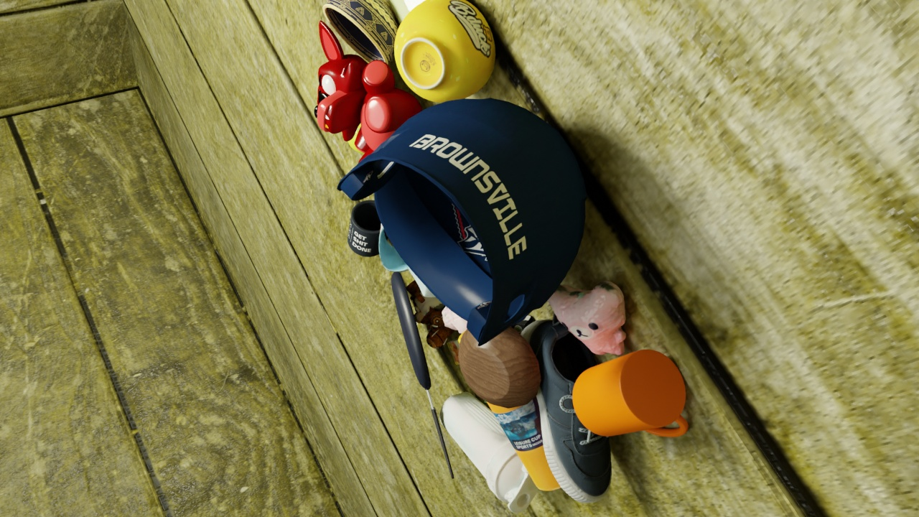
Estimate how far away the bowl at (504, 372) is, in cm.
78.8
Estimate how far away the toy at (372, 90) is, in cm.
93.2
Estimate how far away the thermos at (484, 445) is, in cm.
102.9
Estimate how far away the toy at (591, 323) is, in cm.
72.1
